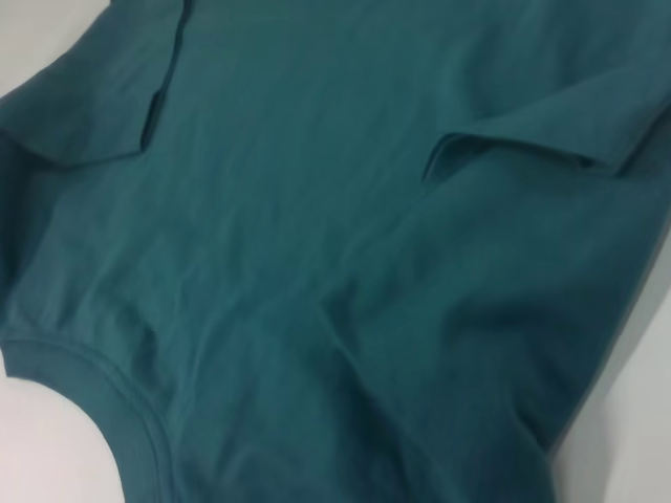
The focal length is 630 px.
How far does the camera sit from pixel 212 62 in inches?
16.91

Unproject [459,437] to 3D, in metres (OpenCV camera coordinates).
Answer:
(0.041, 0.063, 0.220)

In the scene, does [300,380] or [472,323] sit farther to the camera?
[300,380]

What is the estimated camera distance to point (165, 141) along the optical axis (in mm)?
413

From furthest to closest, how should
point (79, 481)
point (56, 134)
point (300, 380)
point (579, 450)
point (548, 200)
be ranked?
point (56, 134) > point (79, 481) > point (300, 380) > point (548, 200) > point (579, 450)

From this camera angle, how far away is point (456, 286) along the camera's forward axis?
236 millimetres

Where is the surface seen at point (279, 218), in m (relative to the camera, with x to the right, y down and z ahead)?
(-0.033, -0.018, 0.330)

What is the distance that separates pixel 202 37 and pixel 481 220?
0.950 feet

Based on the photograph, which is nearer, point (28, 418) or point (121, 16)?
point (28, 418)

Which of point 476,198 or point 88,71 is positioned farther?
point 88,71

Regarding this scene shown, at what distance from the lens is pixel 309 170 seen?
33.6 centimetres

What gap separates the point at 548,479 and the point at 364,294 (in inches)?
3.64

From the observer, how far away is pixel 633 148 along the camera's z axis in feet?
0.761

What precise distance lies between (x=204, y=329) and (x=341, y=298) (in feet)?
0.313

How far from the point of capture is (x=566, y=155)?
9.58 inches

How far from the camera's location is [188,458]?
28.9 centimetres

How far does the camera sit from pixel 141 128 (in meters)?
0.430

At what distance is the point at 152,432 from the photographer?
1.007 feet

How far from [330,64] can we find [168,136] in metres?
0.120

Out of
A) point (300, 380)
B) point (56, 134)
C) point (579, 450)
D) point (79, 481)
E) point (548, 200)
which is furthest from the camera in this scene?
point (56, 134)

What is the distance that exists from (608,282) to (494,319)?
0.042 m

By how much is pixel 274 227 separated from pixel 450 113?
4.14 inches

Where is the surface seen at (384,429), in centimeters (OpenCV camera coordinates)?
(1.6, 6.8, 24.7)
